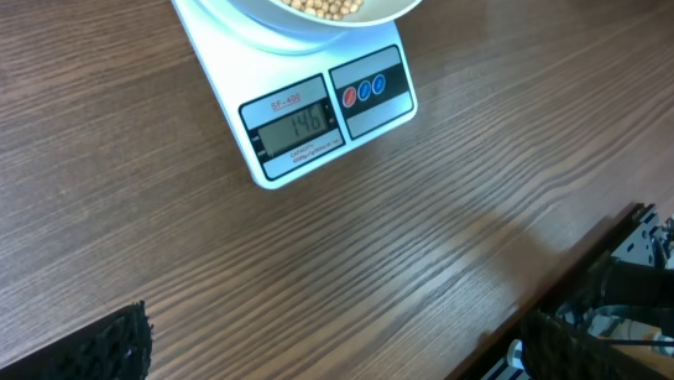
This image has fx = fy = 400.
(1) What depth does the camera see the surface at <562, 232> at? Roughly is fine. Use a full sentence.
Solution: From where the picture was taken, the surface at <562, 232> is about 18 in away.
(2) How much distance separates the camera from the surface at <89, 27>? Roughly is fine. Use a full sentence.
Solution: The surface at <89, 27> appears at a camera distance of 9 in.
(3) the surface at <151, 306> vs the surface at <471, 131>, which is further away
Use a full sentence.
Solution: In this photo, of the surface at <151, 306> and the surface at <471, 131>, the more distant one is the surface at <471, 131>.
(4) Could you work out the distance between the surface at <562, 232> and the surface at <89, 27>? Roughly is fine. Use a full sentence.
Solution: Going straight from the surface at <562, 232> to the surface at <89, 27> covers 19 in.
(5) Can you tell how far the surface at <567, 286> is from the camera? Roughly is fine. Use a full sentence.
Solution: The estimated depth of the surface at <567, 286> from the camera is 17 in.
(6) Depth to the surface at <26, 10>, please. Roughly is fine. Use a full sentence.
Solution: The range from the camera to the surface at <26, 10> is 9 in.
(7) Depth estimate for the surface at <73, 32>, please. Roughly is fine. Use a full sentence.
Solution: The surface at <73, 32> appears at a camera distance of 9 in.
